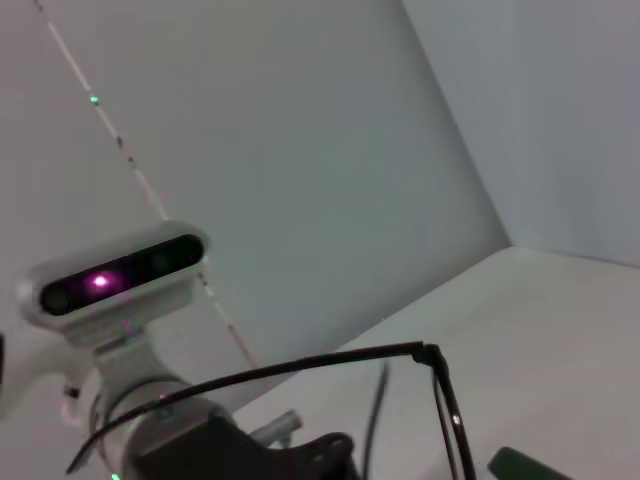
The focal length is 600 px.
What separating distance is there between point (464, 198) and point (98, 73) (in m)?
0.476

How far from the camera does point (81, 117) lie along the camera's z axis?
25.62 inches

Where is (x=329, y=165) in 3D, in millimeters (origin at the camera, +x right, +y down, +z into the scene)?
(3, -95, 752)

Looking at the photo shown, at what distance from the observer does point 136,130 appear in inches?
26.42

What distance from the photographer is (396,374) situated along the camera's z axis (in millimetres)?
661

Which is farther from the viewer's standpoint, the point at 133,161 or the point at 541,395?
the point at 133,161

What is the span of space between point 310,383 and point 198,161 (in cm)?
29.6

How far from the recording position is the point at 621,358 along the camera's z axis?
1.685ft

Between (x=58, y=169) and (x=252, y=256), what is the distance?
0.237 meters

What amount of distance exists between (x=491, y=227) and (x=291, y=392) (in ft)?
1.156

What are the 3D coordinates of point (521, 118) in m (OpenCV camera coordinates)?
(0.212, -0.134, 0.663)

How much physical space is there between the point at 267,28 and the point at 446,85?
23.5 centimetres

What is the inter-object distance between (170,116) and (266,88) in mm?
114

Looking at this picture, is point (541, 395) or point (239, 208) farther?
point (239, 208)

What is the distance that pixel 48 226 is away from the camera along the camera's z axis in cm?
66.9

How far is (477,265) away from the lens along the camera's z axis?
2.729ft

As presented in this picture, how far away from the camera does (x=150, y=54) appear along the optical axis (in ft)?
2.163

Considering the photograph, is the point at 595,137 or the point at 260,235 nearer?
the point at 595,137

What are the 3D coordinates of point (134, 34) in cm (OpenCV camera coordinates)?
(-20.4, -22.0, 65.0)

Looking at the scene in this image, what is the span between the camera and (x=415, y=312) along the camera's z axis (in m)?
0.785

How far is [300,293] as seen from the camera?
0.776 metres
